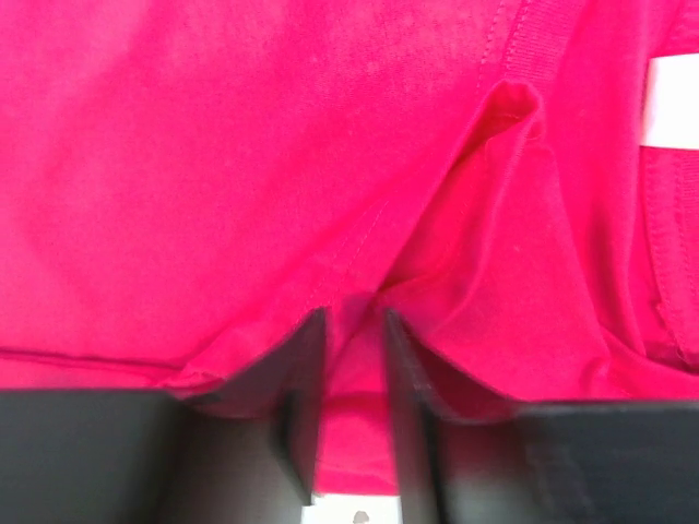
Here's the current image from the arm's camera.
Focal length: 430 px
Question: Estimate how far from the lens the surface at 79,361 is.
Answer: 8.1 inches.

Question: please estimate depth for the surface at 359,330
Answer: 6.8 inches.

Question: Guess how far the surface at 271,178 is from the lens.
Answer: 6.4 inches.

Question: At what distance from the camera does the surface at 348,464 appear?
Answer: 7.2 inches.

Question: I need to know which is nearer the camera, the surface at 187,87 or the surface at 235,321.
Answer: The surface at 187,87.

